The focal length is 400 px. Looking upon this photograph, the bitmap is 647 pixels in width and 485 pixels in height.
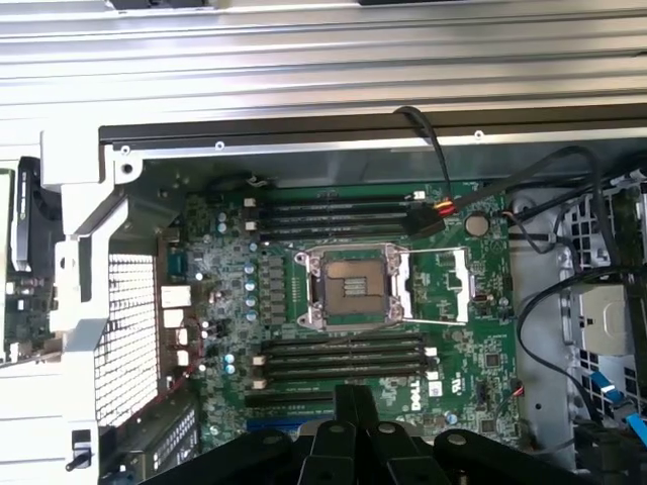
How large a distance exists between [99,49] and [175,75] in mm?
80

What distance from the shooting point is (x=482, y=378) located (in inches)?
14.04

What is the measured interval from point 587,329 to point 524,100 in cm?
22.5

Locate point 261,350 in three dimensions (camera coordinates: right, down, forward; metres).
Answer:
(-0.053, 0.089, 0.346)

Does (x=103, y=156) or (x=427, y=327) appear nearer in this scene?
(x=103, y=156)

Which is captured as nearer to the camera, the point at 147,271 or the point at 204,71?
the point at 147,271

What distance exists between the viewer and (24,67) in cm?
38.3

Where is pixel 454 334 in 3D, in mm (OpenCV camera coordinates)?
(119, 79, 357)

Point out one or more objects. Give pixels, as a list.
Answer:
- green motherboard (454, 303)

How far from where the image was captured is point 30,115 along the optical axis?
0.380 metres

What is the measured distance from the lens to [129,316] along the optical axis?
0.278 meters

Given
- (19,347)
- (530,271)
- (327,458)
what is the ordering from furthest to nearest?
1. (530,271)
2. (19,347)
3. (327,458)

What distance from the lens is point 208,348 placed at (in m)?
0.355

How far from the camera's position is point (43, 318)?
0.327m

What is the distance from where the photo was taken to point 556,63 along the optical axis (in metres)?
0.381

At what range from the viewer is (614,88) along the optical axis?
1.243 ft

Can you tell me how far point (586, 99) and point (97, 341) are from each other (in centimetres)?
45.3

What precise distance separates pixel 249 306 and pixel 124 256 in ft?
0.389
